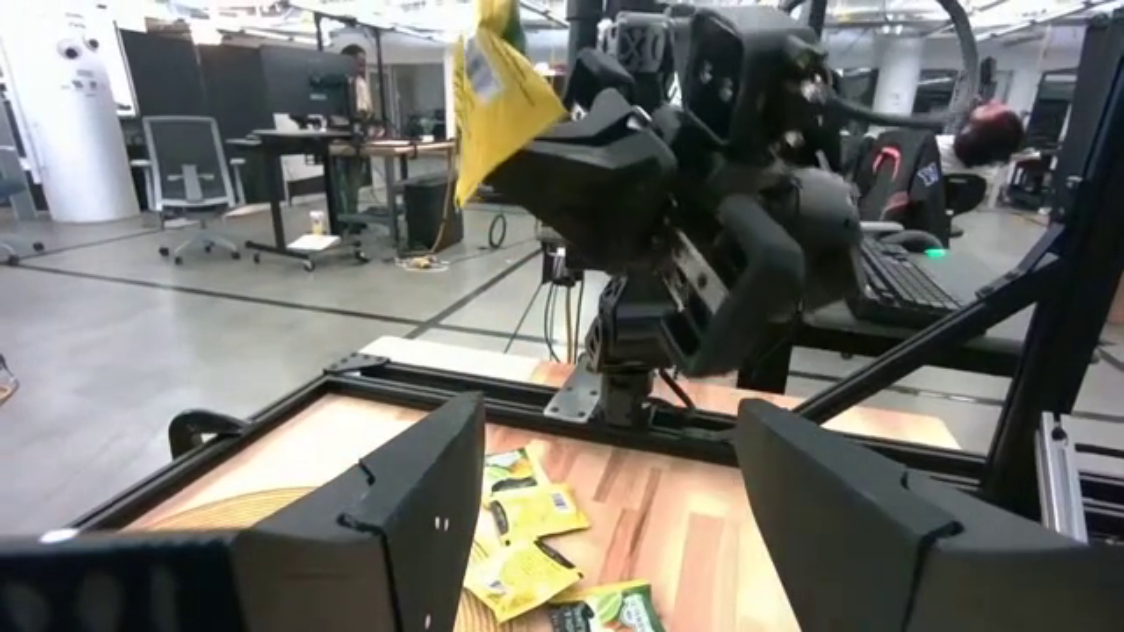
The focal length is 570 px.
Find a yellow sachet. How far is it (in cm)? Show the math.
Pixel: (524, 573)
Opposite edges: (478, 596), (560, 555)
Apparent size = sqrt((560 - 478)^2 + (596 - 555)^2) = 92 px
Real size ≈ 6.9 cm
Depth = focal length * real size / apparent size = 570 * 6.9 / 92 = 42.8 cm
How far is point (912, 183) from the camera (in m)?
2.681
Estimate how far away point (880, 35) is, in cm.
419.2
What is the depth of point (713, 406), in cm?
67.0
